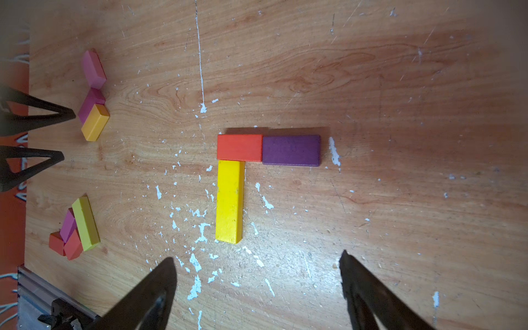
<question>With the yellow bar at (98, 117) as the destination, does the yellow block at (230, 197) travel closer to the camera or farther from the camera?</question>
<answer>farther</answer>
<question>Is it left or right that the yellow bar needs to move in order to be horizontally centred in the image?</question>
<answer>right</answer>
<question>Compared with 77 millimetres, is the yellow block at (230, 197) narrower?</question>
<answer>yes</answer>
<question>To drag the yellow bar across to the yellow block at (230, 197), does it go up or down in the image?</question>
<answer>down</answer>
